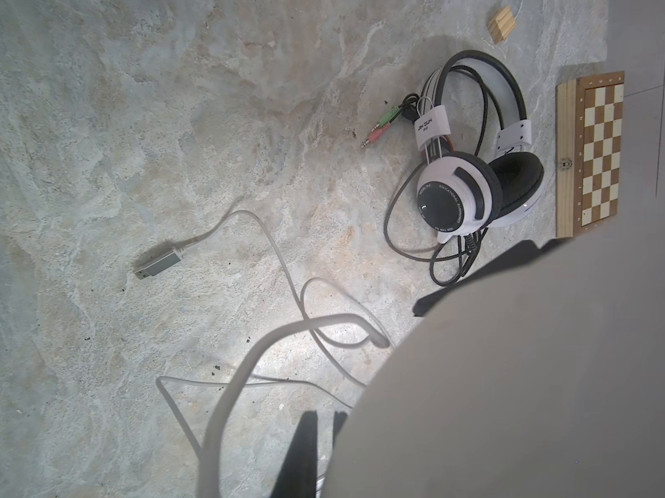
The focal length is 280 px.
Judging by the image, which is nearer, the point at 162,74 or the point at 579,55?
the point at 162,74

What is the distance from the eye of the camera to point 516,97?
0.410 m

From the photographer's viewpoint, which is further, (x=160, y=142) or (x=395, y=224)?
(x=395, y=224)

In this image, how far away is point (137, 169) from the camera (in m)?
0.281

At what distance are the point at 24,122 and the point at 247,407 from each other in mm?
357

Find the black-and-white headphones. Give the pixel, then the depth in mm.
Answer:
[460, 190], 329 mm

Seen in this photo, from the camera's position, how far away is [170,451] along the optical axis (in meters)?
0.317

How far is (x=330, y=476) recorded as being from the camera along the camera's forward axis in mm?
62

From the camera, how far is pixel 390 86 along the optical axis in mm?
377

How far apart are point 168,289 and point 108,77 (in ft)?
0.654

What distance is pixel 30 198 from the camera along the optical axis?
251 mm

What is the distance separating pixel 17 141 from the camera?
0.245m

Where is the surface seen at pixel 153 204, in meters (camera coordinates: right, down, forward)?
(-0.188, -0.043, 0.289)

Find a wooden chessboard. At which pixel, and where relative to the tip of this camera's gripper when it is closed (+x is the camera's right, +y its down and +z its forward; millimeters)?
(589, 150), offset (433, -208, 401)

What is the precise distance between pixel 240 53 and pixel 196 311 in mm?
269

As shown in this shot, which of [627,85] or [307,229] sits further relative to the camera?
[627,85]

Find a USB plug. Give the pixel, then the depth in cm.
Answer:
[156, 264], 29.4 cm

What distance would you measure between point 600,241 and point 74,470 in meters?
0.469

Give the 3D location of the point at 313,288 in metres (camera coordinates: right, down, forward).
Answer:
(-0.027, 0.050, 0.365)

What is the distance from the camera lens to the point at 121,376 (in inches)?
11.46
